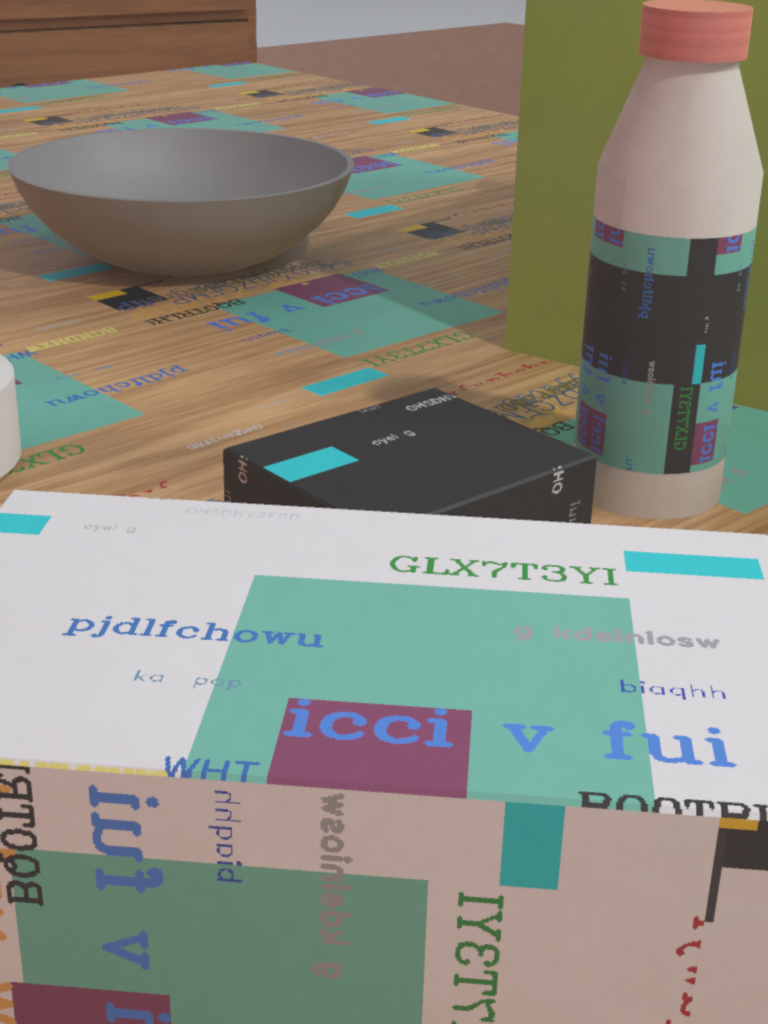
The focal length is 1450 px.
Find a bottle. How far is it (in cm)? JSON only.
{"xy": [670, 266], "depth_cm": 40.6}
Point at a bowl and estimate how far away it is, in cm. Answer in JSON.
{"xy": [182, 176], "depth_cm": 74.0}
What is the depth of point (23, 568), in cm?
26.7
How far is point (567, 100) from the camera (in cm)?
52.6
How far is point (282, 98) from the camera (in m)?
1.085
